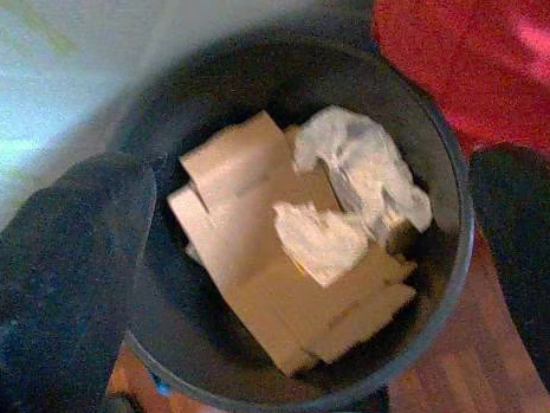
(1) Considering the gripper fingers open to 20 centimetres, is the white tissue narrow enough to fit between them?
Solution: yes
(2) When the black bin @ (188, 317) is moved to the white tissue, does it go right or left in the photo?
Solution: right
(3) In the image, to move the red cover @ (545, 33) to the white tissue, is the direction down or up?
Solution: down
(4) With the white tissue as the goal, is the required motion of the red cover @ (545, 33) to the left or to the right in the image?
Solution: left
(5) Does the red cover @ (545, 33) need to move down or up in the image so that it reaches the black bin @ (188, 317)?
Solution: down
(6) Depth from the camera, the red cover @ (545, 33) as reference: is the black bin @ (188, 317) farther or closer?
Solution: farther
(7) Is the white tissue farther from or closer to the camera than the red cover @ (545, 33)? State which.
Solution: farther
